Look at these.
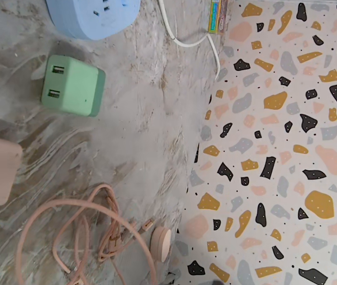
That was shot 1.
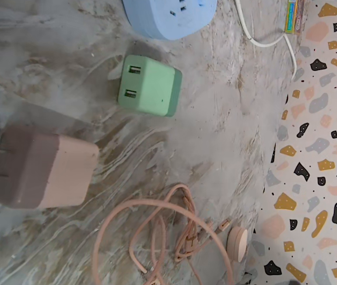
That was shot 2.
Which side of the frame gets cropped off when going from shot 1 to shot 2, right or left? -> Right.
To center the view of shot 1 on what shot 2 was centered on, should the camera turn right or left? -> Left.
